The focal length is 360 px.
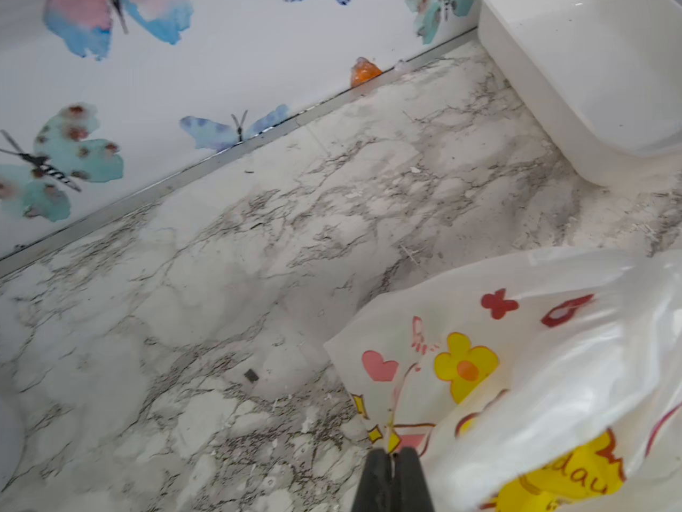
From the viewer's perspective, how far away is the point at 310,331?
36.6 cm

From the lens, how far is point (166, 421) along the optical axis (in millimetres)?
343

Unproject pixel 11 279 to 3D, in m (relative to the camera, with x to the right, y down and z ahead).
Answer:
(-0.345, 0.024, 0.426)

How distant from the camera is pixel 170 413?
0.346m

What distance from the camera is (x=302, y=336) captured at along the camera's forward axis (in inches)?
14.37

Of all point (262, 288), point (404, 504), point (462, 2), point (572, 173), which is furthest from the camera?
point (462, 2)

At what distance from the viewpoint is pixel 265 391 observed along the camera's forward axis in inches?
13.60

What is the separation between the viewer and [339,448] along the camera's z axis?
0.318 metres

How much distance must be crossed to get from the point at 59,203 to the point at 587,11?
0.783 meters

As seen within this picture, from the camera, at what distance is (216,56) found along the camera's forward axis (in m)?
0.422

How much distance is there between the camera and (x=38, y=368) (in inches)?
14.90

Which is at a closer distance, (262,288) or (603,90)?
(262,288)

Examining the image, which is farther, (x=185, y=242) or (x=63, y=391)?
(x=185, y=242)

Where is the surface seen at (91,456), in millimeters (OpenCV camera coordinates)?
(-213, 163, 337)

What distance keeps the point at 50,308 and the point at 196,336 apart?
0.158 metres

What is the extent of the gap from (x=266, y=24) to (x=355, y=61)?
141 millimetres

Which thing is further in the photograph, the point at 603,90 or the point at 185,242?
the point at 603,90

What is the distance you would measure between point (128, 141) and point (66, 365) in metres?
0.230

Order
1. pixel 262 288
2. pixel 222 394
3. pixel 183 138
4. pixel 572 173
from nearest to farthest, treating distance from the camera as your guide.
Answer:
pixel 222 394 < pixel 262 288 < pixel 572 173 < pixel 183 138

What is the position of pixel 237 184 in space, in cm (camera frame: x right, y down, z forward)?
(-12.2, -8.1, 45.7)

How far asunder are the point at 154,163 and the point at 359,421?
1.240 ft

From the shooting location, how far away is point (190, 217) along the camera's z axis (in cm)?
44.1

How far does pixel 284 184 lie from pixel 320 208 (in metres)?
0.056
